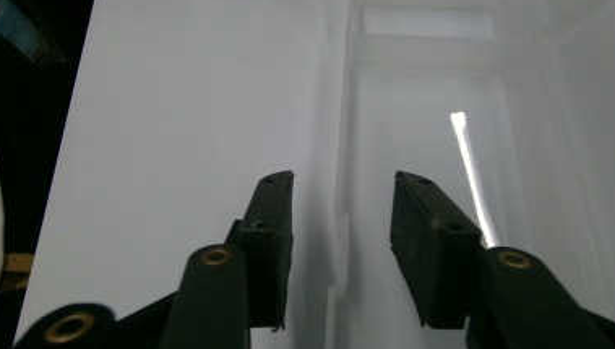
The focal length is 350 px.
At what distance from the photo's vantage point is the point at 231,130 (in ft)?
0.479

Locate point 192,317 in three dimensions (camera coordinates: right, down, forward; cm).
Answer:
(-1.8, 2.2, 5.4)

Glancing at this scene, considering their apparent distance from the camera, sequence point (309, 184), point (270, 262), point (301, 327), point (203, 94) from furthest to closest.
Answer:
1. point (203, 94)
2. point (309, 184)
3. point (301, 327)
4. point (270, 262)

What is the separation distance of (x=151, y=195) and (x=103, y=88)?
0.062 metres

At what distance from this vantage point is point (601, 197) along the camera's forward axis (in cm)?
12.7

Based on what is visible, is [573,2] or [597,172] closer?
[597,172]

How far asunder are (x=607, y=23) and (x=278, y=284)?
0.627 feet

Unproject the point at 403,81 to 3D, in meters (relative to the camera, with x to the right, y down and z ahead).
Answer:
(0.041, -0.040, 0.152)

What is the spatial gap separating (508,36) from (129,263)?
0.608 ft

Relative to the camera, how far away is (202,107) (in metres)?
0.151

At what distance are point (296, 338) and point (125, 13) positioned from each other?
0.571 ft

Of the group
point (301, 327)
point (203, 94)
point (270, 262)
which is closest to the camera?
point (270, 262)

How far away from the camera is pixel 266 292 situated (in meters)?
0.074

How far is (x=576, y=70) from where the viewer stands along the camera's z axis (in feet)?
0.493

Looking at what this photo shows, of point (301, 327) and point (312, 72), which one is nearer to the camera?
point (301, 327)

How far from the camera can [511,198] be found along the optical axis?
0.128 m

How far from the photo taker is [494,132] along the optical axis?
14.0 cm

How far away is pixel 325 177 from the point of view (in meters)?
0.135

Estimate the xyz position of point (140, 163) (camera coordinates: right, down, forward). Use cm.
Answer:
(-6.7, -0.5, 14.2)

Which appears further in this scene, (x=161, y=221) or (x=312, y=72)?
(x=312, y=72)

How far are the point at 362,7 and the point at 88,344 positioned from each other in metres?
0.171

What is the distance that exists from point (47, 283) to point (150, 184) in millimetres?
48

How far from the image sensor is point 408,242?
0.277ft
